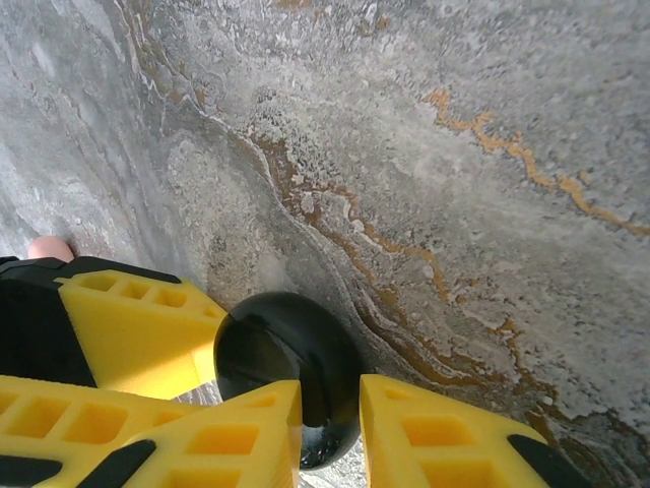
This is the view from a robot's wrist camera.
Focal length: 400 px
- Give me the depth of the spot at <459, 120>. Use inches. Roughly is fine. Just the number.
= 3
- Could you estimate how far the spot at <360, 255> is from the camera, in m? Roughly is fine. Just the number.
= 0.10
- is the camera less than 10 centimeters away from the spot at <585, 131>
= yes
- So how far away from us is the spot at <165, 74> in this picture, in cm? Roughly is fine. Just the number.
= 14
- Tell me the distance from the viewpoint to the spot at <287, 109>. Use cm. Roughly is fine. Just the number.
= 10
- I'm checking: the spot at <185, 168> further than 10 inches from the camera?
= no
